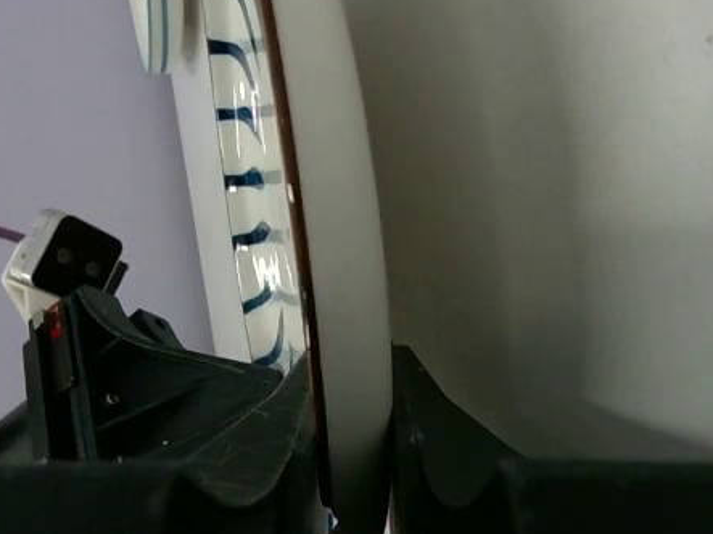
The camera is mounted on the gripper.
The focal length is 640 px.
If I'm looking through this camera, how far away is pixel column 473, row 457? [inches]
3.2 inches, roughly.
If I'm looking through this camera, how far away is pixel column 0, row 113? [inches]
24.1 inches, roughly.
If I'm looking through this camera, how far away is pixel column 483, row 418? [inches]
5.8 inches, roughly.
If I'm looking through this camera, how far away is pixel column 535, row 200? [inches]
4.5 inches, roughly.
If I'm looking through this camera, how far away is pixel column 21, row 362? [inches]
24.5 inches, roughly.
If I'm looking through this camera, how far away is pixel column 253, row 417? [inches]
3.9 inches, roughly.
i need the depth for pixel column 411, row 309
[inches]
Roughly 6.8 inches from the viewpoint.
How far are pixel column 21, row 362 and pixel column 473, row 457 from each other? [inches]
About 25.4 inches.
